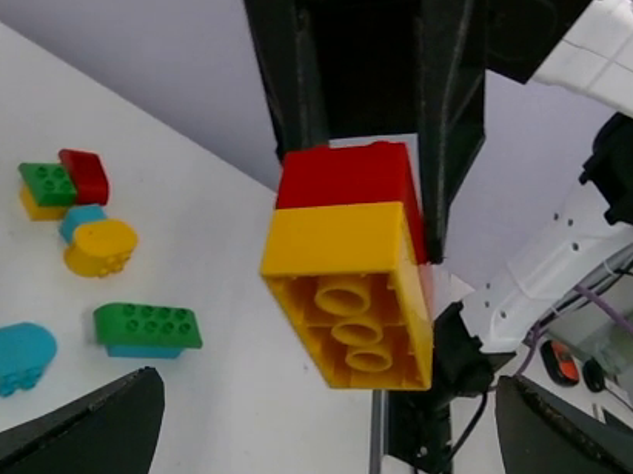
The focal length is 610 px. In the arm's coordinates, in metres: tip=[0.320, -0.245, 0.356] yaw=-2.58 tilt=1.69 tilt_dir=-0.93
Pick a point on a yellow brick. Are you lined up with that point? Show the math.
Yellow brick: at (341, 273)
Going straight down, the gripper lands at: (326, 383)
Offset right in the picture ≈ -0.015 m, after correcting for the viewing angle (in raw pixels, the point is right of the landing spot)
Offset up in the picture ≈ 0.005 m
Picture right, in the arm's axes = (cos(yaw), sin(yaw)) = (cos(-2.58), sin(-2.58)) = (-0.846, -0.533)
Picture up, in the arm's axes = (-sin(yaw), cos(yaw)) = (0.533, -0.846)
Move = offset right × picture right + offset up × picture up = -0.015 × (-0.846, -0.533) + 0.005 × (0.533, -0.846) = (0.015, 0.004) m
Target = tip + move = (0.320, -0.245) + (0.015, 0.004) = (0.335, -0.241) m
Distance to move = √(0.015² + 0.004²) = 0.016 m
Lined up (within 0.02 m)? 0.016 < 0.02, so yes
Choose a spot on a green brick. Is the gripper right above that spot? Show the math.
Green brick: at (125, 323)
Going straight down, the gripper lands at: (326, 383)
Offset right in the picture ≈ -0.021 m
Offset up in the picture ≈ 0.264 m
Picture right, in the arm's axes = (cos(yaw), sin(yaw)) = (cos(-2.58), sin(-2.58)) = (-0.846, -0.533)
Picture up, in the arm's axes = (-sin(yaw), cos(yaw)) = (0.533, -0.846)
Move = offset right × picture right + offset up × picture up = -0.021 × (-0.846, -0.533) + 0.264 × (0.533, -0.846) = (0.158, -0.212) m
Target = tip + move = (0.320, -0.245) + (0.158, -0.212) = (0.478, -0.457) m
Distance to move = √(0.158² + (-0.212)²) = 0.264 m
Lined up (within 0.02 m)? 0.264 ≥ 0.02, so no
